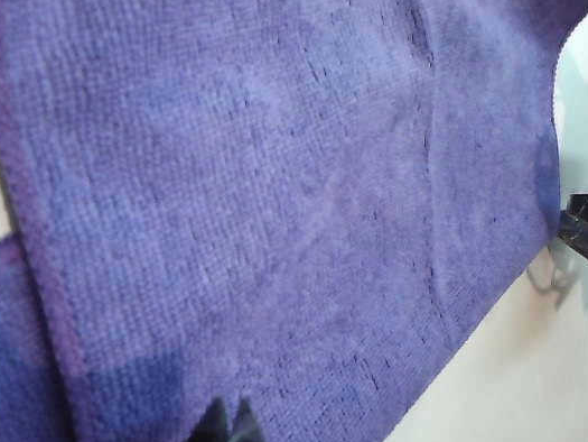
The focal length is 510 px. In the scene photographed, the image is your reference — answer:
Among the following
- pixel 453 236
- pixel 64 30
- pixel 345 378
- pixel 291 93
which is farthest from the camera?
pixel 453 236

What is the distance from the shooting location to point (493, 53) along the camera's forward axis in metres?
0.241

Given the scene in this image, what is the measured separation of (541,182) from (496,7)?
0.105 meters

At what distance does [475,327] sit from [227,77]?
0.181 m

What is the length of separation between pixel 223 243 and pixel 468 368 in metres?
0.178

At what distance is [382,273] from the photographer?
0.189m

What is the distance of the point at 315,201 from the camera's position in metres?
0.159

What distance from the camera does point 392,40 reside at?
184mm

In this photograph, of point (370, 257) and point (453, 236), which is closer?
point (370, 257)

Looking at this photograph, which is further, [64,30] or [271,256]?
[271,256]

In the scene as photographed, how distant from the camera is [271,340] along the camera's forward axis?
0.492 ft

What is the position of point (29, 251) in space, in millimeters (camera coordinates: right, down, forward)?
(-52, 6, 100)

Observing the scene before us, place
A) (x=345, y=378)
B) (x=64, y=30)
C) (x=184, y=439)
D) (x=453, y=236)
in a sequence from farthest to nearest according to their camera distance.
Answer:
(x=453, y=236)
(x=345, y=378)
(x=184, y=439)
(x=64, y=30)

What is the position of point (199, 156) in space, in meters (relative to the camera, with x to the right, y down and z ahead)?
(-0.024, -0.016, 0.126)

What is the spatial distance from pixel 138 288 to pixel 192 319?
0.057ft

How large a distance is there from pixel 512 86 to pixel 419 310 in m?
0.132

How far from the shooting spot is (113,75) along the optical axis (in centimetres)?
10.8

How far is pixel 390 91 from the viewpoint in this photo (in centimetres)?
18.1

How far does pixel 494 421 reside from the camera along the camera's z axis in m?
0.288

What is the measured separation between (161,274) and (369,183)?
3.50 inches

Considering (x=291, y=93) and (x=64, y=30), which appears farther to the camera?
(x=291, y=93)

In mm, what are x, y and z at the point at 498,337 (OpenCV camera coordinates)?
(113, 64, 285)

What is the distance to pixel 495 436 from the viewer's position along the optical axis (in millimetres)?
291
